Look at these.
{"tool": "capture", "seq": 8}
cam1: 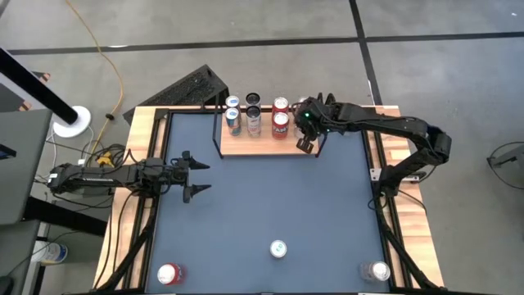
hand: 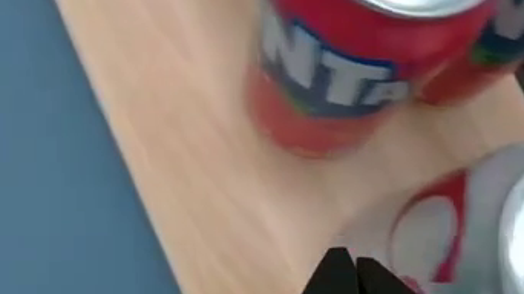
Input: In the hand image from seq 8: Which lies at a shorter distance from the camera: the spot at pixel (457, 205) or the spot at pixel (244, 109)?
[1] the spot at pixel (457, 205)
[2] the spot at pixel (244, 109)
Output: 1
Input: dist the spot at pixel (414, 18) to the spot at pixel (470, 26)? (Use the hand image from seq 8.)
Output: 2.0 cm
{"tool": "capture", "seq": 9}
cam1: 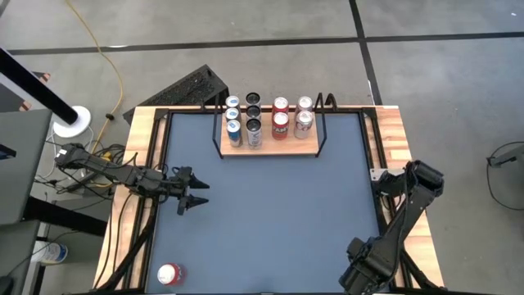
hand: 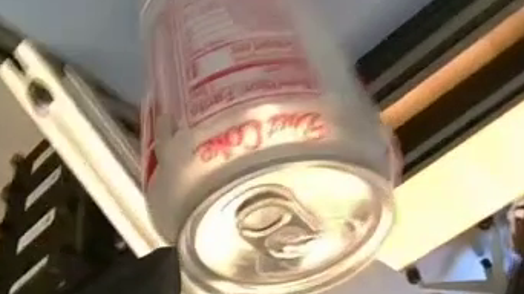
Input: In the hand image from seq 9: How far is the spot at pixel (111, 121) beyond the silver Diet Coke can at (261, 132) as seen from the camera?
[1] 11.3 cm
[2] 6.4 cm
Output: 1
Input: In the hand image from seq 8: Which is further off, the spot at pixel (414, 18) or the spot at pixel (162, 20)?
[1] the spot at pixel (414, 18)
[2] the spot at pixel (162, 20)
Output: 2
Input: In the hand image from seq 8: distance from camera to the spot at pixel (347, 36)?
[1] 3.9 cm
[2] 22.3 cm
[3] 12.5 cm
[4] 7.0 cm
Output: 3
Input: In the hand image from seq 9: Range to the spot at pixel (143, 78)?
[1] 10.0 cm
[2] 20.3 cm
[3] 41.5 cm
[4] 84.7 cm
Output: 2
